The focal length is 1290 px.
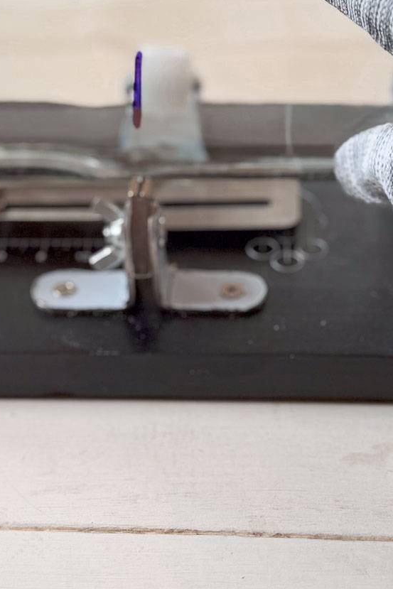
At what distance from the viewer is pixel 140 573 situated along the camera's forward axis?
14.2 inches

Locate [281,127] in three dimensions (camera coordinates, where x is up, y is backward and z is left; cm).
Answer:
(6, -46, -3)

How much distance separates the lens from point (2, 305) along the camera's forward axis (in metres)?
0.43

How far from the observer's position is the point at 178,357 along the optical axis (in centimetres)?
41

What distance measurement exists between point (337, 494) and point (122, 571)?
0.22ft

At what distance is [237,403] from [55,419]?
6cm

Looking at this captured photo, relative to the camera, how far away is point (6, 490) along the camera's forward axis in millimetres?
389

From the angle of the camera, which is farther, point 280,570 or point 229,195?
point 229,195

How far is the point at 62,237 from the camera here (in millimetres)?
461

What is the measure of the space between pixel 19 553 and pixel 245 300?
0.11 m

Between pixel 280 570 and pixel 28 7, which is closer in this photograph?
pixel 280 570

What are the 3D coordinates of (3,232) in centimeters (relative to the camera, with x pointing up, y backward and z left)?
(2, -46, 7)

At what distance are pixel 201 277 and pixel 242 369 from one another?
0.13ft

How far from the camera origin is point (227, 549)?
368 mm

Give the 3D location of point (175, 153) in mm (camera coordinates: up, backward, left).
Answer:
(50, -451, 8)

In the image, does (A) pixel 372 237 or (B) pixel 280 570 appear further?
(A) pixel 372 237

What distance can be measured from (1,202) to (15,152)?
2 cm

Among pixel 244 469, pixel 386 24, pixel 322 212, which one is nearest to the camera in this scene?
pixel 386 24

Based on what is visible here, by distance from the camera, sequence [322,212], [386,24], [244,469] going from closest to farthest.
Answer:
1. [386,24]
2. [244,469]
3. [322,212]

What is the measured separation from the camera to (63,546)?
0.37 meters

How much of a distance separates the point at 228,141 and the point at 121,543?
0.50ft

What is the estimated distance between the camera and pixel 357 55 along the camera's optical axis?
19.2 inches

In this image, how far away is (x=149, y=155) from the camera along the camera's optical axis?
0.45 m
